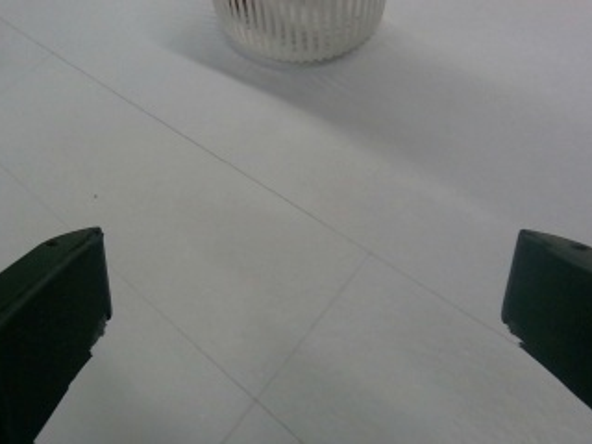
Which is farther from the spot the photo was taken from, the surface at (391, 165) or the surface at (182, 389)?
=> The more distant is the surface at (391, 165).
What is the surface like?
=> It is a flat, whitish-grey surface marked with thin straight lines, like tiles or panels.
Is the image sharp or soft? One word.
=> Soft
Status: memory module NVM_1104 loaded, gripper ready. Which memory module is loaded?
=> NVM_1104
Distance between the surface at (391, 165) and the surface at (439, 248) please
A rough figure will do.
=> Looks like 6 centimetres.
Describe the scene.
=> A pale, nearly empty surface with thin dark lines crossing it fills most of the view. The lower part of a white slatted container, like a basket, shows at the top edge and casts a soft shadow. Two dark gripper fingers come in from the left and right sides.
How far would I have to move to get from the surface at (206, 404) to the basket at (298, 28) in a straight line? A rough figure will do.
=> Just about 22 centimetres.
